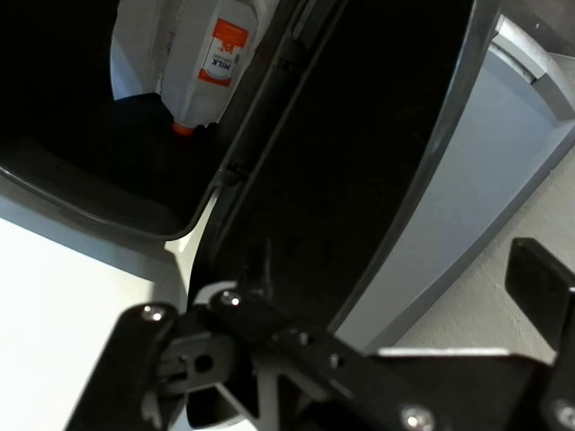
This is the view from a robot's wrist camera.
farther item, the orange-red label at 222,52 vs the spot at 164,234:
The orange-red label at 222,52.
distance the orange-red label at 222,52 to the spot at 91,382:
722 millimeters.
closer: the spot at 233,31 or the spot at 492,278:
The spot at 492,278.
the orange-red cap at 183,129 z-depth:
814 millimeters.
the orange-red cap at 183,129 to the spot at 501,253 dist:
572 millimeters.
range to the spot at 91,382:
88 millimeters.
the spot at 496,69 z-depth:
443 millimeters.
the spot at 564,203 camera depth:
496 millimeters.
